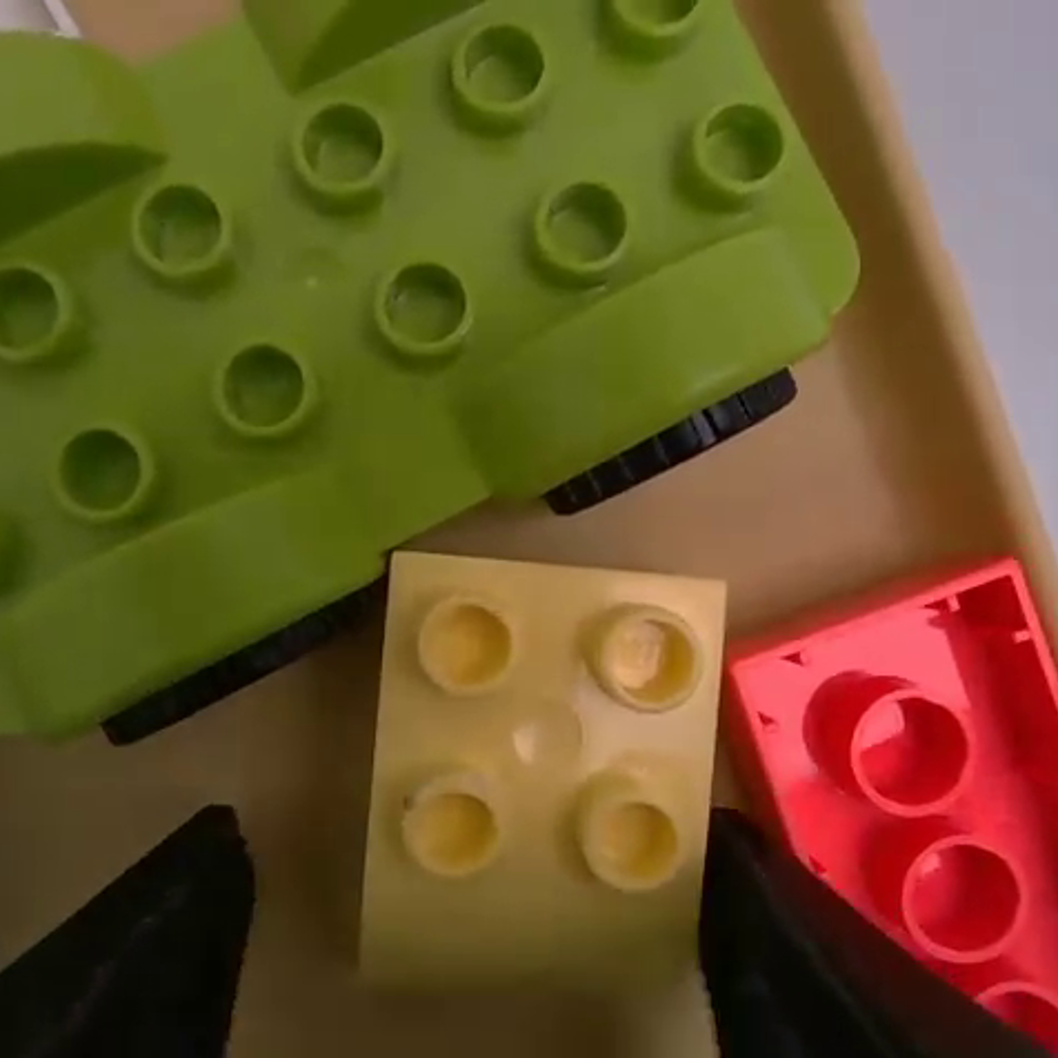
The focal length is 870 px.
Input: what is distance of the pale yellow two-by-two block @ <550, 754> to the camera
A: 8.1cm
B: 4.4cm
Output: A
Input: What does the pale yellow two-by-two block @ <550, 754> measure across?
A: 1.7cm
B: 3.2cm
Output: B
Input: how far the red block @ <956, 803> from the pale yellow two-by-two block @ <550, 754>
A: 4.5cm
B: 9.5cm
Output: A
